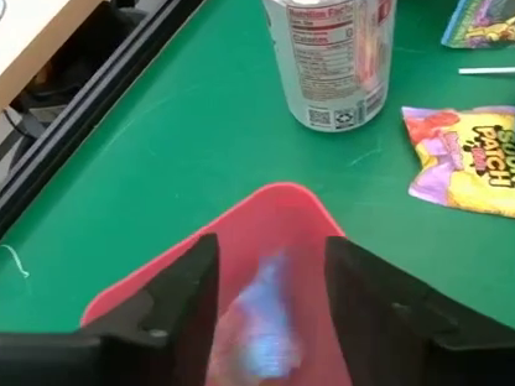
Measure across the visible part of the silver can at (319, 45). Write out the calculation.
Real size ≈ 6.0 cm
Edge pixels: (275, 45), (391, 45)
Size in pixels = 391 − 275 = 116 px
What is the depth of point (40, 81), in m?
0.857
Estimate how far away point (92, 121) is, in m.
0.333
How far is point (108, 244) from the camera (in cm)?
28.2
